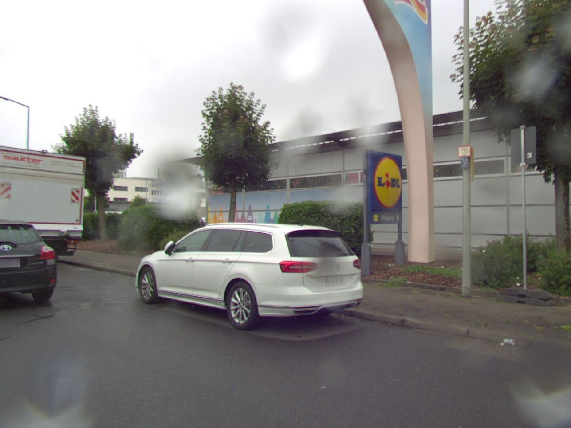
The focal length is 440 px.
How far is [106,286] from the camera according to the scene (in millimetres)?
10747

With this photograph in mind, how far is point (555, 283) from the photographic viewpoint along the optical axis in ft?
24.9

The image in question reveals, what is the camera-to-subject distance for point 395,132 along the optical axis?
58.6 feet

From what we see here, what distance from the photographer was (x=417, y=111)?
1199 cm

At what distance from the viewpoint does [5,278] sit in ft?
24.5

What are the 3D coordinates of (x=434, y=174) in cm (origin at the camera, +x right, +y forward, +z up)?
(428, 1238, 109)

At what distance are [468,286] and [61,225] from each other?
13.2 metres

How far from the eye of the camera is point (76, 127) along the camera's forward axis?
26000mm

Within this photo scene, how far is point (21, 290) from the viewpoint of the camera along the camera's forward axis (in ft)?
25.8

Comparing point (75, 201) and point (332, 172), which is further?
point (332, 172)

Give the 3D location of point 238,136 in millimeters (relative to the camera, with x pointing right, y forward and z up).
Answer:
(-1612, 15867, 2659)

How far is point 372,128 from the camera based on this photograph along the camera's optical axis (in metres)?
17.5

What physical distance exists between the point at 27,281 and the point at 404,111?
9.67m

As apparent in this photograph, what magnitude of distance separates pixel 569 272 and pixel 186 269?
6.54m

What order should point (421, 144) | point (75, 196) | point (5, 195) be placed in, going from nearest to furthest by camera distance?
point (421, 144), point (5, 195), point (75, 196)

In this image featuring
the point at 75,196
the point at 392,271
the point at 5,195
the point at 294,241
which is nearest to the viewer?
the point at 294,241

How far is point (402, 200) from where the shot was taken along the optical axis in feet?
37.3

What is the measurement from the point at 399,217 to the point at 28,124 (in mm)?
26702

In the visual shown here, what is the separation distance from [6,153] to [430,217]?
1310 centimetres

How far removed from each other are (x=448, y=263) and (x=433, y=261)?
0.41m

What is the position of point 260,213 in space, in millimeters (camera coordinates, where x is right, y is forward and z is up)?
(-1334, 24675, 42)

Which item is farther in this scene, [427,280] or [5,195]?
[5,195]

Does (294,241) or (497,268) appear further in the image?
(497,268)
